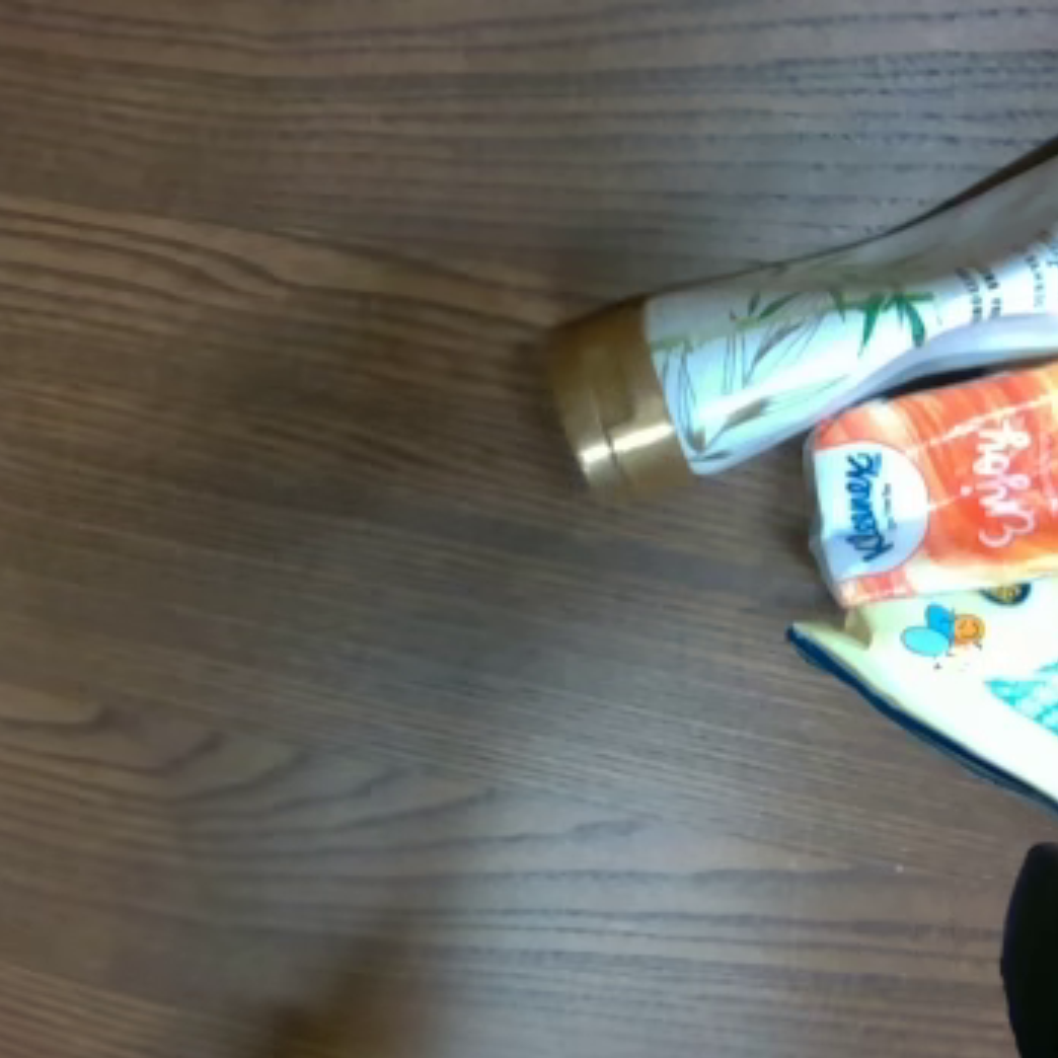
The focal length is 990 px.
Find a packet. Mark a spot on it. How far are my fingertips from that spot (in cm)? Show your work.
Where the fingertips would meet: at (461, 899), depth ≈ 9.5 cm
Packet: at (992, 481), depth ≈ 23.3 cm
Ahead = object depth - fingertip depth = 23.3 - 9.5 = 13.8 cm
Right of the fingertips ≈ 12.5 cm
Down from the fingertips ≈ -5.0 cm
Straight-line distance = √(ahead² + right² + down²) = √(13.8² + 12.5² + (-5.0)²) = 19.3 cm
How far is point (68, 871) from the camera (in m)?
0.360
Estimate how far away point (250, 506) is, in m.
0.307
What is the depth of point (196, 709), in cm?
33.2
